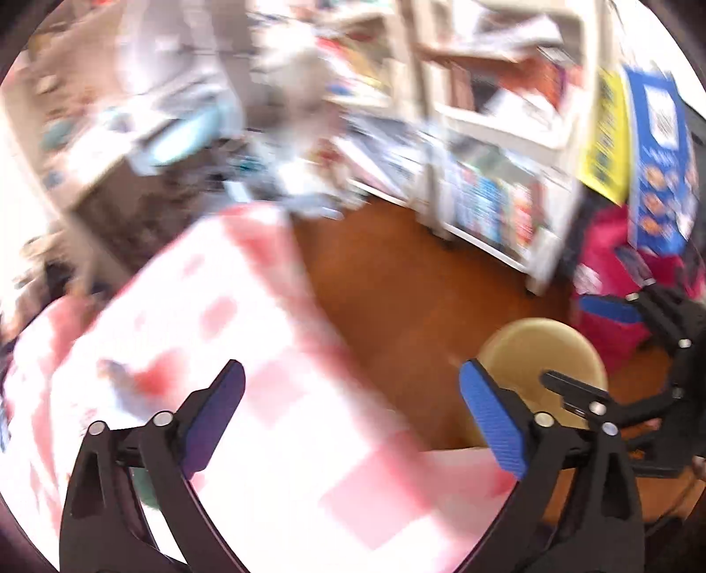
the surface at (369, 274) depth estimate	74.2 cm.
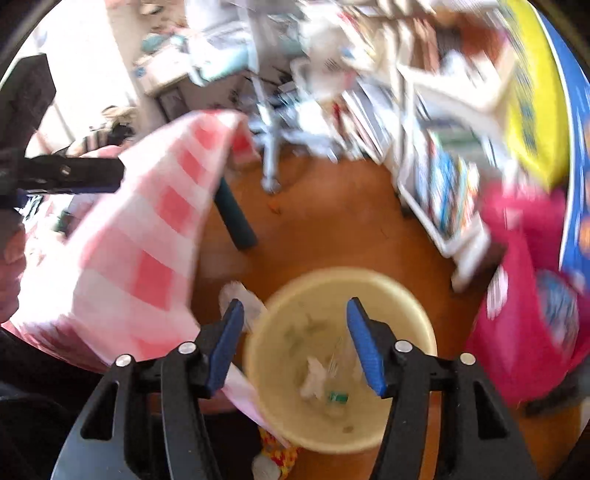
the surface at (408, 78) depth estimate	32.1 cm.
